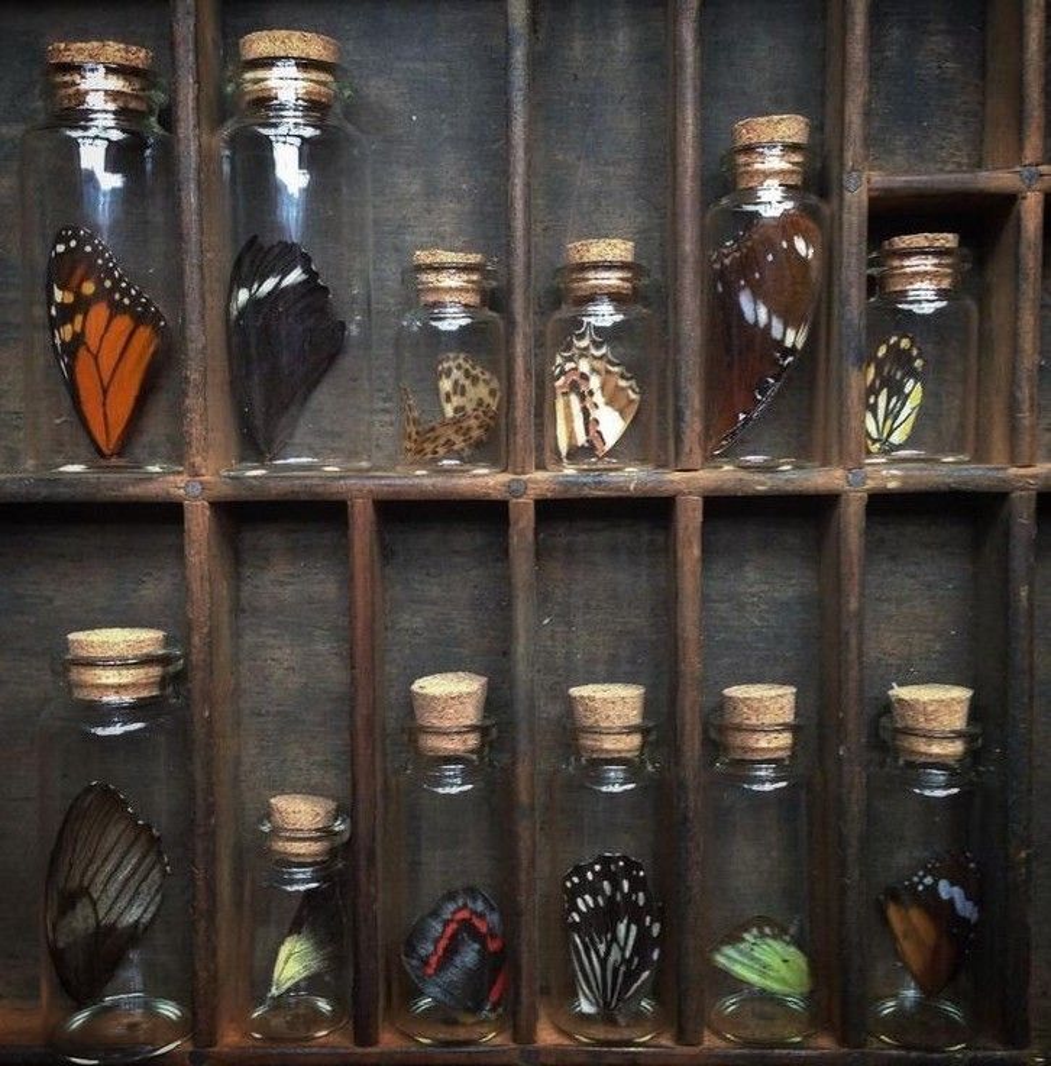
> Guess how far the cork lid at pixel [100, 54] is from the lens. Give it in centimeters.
Somewhere near 38.1 centimeters.
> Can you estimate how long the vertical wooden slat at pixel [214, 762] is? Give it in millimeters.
That's around 113 millimeters.
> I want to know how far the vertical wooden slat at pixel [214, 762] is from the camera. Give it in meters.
0.384 meters or so.
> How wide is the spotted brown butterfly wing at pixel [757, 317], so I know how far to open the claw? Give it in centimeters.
Approximately 2.0 centimeters.
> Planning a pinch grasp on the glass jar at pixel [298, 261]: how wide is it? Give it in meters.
Somewhere near 0.030 meters.
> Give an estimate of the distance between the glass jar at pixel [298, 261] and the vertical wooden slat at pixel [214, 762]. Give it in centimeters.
~10.8 centimeters
